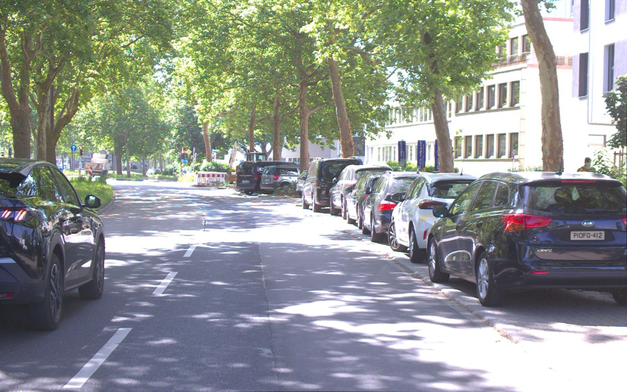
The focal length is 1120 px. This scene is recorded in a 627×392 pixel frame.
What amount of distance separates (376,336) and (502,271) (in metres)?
2.33

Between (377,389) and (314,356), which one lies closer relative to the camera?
(377,389)

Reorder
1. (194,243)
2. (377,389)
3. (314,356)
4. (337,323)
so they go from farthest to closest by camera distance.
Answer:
(194,243) → (337,323) → (314,356) → (377,389)

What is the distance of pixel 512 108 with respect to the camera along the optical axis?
63373 millimetres

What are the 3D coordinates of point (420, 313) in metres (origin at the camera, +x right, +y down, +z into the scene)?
(1.13, 1.24, 11.55)

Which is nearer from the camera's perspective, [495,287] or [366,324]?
[366,324]

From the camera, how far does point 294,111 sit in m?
73.8

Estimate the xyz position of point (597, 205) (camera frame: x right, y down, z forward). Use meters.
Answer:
(3.21, 0.15, 12.54)

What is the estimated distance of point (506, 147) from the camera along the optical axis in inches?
2524

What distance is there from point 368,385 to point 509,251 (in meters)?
4.19

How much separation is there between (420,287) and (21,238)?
6237 millimetres

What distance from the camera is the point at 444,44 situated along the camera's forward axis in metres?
33.2

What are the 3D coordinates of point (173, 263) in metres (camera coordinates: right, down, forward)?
(-2.23, 1.14, 18.05)

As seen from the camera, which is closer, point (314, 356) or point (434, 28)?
point (314, 356)

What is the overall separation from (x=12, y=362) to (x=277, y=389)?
2341 mm

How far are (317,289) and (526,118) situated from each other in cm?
4914

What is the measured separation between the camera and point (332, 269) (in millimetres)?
16796

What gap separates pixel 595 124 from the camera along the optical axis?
52.3m

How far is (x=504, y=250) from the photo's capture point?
38.7ft

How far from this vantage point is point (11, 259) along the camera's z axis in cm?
932

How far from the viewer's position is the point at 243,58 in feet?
193

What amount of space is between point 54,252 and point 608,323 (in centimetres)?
533

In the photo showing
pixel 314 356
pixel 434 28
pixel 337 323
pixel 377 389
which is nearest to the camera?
pixel 377 389
